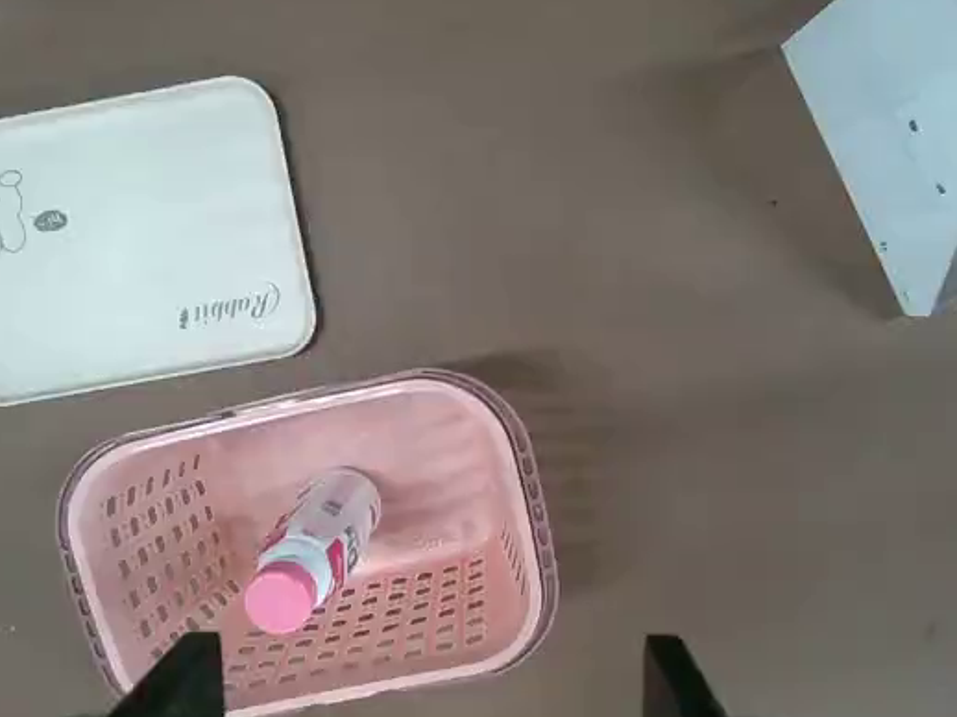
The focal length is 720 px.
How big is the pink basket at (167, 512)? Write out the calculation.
Actual span: about 30.0 cm
Edge pixels: (74, 595), (544, 504)
Span in pixels = sqrt((544 - 74)^2 + (595 - 504)^2) = 479 px
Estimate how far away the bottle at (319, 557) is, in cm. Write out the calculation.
Actual span: about 5.7 cm
Edge pixels: (275, 525), (345, 576)
Span in pixels = sqrt((345 - 275)^2 + (576 - 525)^2) = 87 px
Depth = focal length * actual span / span in pixels = 720 * 5.7 / 87 = 47.2 cm
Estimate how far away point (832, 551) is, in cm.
61.5
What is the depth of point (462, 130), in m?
0.56
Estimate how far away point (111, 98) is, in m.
0.56
